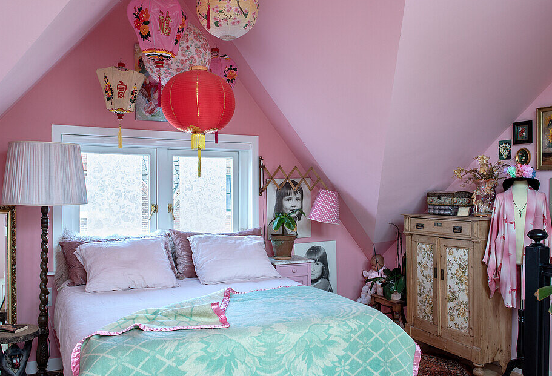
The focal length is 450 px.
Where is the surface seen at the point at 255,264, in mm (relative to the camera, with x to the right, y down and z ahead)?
(-155, 580, 3428)

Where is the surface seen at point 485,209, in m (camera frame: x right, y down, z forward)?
(1.55, 0.16, 3.37)

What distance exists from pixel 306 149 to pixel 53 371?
8.64 ft

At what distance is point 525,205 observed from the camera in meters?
3.12

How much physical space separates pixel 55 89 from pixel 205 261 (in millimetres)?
1712

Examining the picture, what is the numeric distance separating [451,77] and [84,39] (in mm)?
2702

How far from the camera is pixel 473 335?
3253 mm

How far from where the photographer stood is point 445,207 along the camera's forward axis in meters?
3.57

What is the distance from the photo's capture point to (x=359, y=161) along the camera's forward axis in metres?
3.57

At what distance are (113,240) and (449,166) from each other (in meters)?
2.73

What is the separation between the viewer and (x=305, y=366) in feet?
6.86

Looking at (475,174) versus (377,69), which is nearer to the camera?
(377,69)

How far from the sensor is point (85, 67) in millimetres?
3530

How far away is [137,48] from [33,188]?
1.45m

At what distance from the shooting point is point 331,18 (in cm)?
270

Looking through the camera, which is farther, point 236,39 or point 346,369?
point 236,39

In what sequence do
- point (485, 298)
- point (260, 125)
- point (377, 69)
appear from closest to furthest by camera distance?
point (377, 69) → point (485, 298) → point (260, 125)

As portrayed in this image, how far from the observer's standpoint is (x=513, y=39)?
8.88 ft

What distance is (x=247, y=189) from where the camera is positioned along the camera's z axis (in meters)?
4.21

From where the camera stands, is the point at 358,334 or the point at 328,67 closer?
the point at 358,334

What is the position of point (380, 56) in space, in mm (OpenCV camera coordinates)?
(603, -764, 2632)

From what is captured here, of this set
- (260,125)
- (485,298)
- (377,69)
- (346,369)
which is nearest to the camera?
(346,369)

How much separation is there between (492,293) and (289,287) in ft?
4.82
